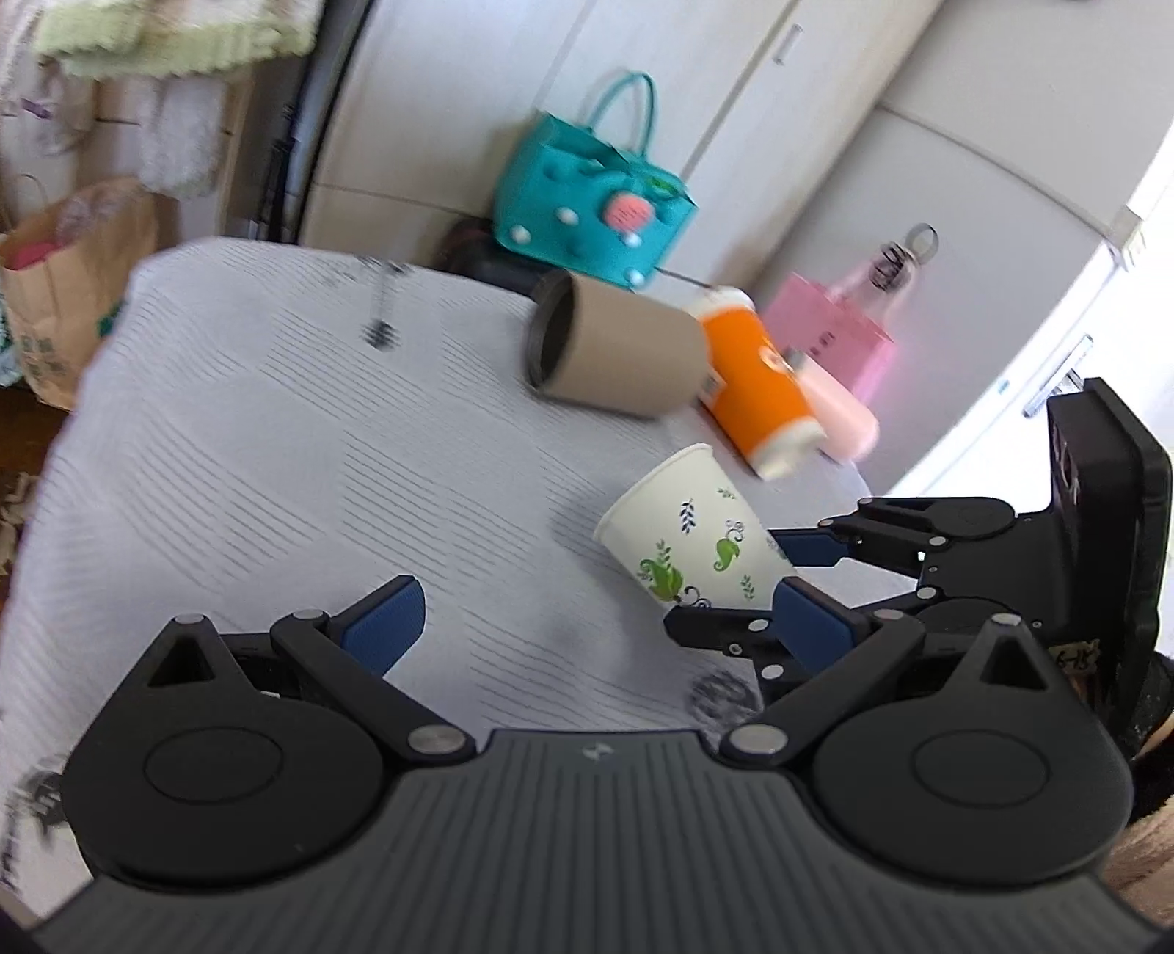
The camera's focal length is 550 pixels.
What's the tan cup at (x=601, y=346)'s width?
7.2 centimetres
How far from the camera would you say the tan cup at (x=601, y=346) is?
29.9 centimetres
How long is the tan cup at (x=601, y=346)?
11.6 centimetres
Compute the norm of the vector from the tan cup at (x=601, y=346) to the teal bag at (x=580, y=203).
59.0 centimetres
